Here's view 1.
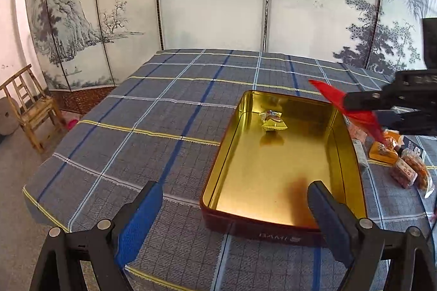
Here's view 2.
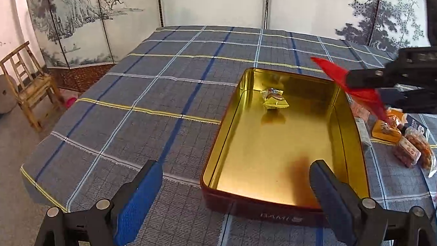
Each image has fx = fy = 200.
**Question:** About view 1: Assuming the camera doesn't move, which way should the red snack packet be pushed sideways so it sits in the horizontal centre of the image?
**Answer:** left

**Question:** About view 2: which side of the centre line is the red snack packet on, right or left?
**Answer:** right

